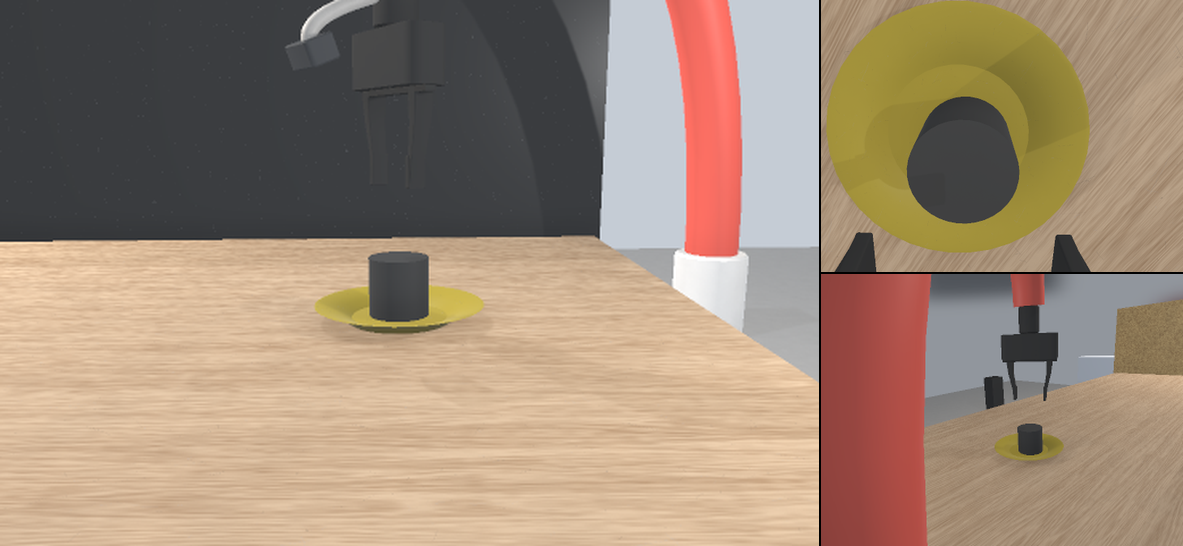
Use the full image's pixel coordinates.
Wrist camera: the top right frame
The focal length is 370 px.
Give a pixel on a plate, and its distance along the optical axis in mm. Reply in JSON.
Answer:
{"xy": [934, 74], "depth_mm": 233}

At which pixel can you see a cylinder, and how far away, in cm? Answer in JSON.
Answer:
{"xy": [963, 161], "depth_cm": 19.0}

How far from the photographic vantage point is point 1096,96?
24.9cm

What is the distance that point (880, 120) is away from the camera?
237 mm

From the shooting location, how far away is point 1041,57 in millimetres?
225

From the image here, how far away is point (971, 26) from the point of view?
0.712 feet

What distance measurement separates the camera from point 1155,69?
0.809 ft

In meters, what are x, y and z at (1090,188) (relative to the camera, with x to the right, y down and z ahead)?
(0.063, 0.038, 0.269)

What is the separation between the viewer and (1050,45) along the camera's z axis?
221 millimetres

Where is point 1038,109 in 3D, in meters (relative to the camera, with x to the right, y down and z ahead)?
(0.023, -0.017, 0.241)

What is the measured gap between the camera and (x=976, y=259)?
0.28m

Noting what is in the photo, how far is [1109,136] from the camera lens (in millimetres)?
258
